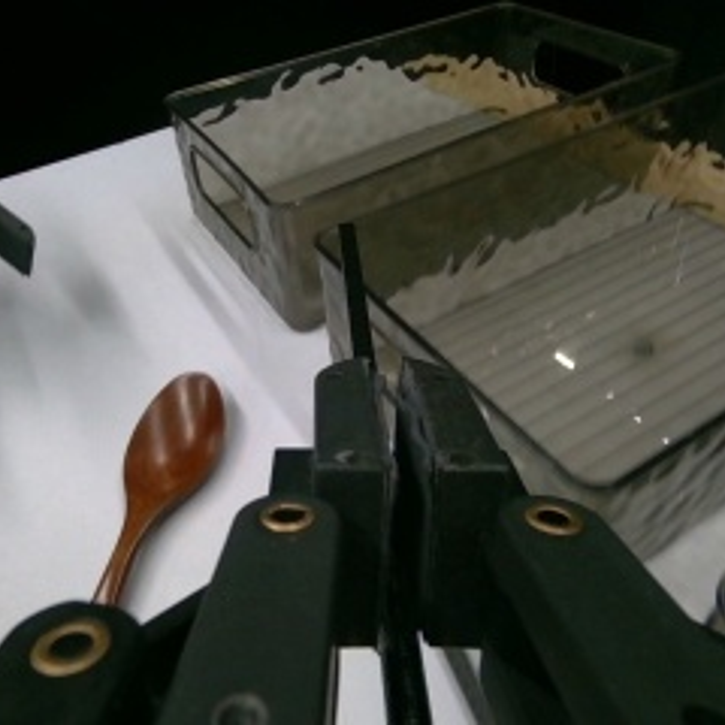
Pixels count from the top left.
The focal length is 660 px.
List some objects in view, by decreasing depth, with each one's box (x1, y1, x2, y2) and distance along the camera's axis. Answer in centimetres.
- clear gray plastic bin: [166, 3, 677, 329]; 44.3 cm
- brown wooden spoon: [94, 372, 227, 607]; 27.3 cm

